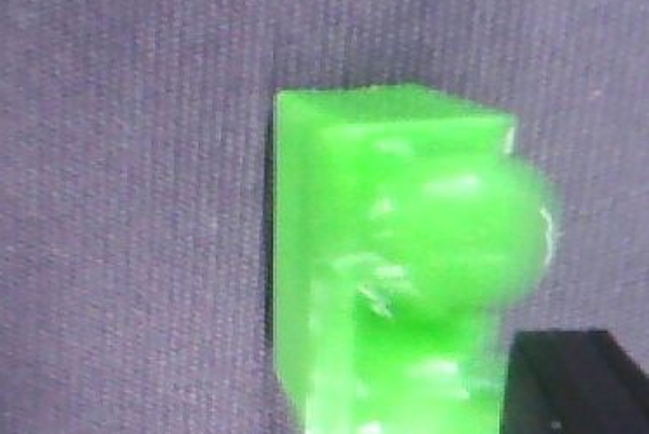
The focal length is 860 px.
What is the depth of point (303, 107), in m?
0.166
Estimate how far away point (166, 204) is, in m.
0.192
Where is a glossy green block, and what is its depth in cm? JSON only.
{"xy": [413, 227], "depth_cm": 13.7}
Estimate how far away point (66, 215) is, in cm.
19.3
